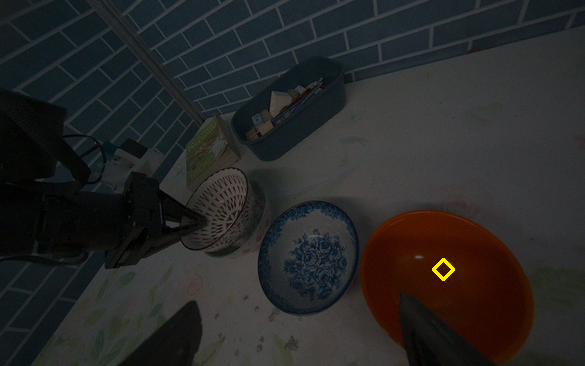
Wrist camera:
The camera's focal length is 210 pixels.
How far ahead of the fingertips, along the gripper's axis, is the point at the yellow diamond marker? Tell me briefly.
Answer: 3.3 in in the pointing direction.
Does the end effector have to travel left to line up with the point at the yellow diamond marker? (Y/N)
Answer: N
